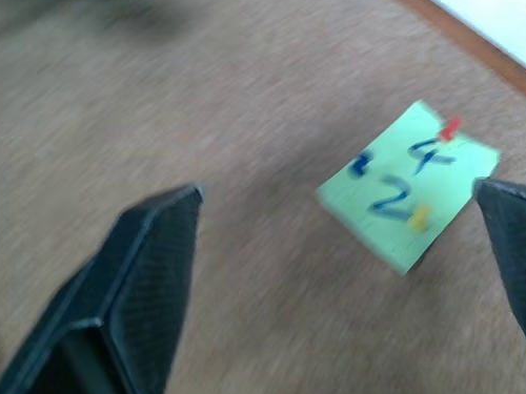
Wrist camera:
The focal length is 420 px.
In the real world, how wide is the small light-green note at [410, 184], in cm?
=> 5.2 cm.
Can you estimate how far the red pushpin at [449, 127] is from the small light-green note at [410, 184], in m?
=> 0.042 m.
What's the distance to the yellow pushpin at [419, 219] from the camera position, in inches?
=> 7.1 in.
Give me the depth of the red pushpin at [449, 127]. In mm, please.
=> 209 mm.
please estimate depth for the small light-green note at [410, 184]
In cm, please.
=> 19.0 cm.
